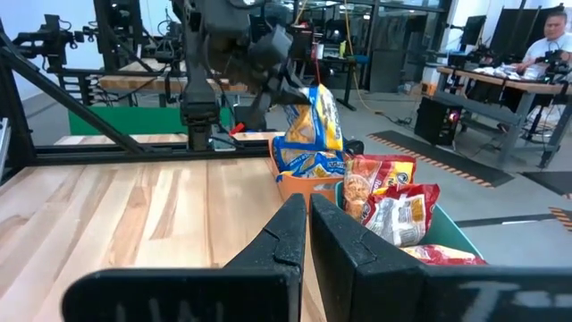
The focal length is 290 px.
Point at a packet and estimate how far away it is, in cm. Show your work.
Pixel: (399, 206)
Opposite edges: (363, 215), (432, 215)
Size in the image = 432 - 363 = 69 px
Physical size ≈ 9.0 cm
Distance = focal length × physical size / size in the image = 290 × 9.0 / 69 = 37.8 cm
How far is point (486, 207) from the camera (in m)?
2.22
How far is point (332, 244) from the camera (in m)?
0.07
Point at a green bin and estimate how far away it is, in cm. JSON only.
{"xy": [445, 235], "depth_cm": 37.6}
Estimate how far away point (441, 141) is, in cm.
345.9
